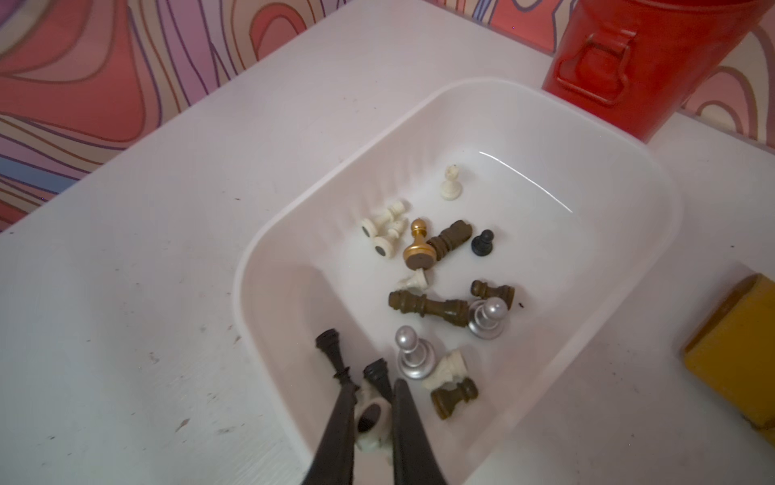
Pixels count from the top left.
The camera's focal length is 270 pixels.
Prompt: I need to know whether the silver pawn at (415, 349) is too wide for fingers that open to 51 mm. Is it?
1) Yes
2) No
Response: 2)

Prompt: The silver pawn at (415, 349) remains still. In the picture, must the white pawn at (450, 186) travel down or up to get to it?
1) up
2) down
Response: 2)

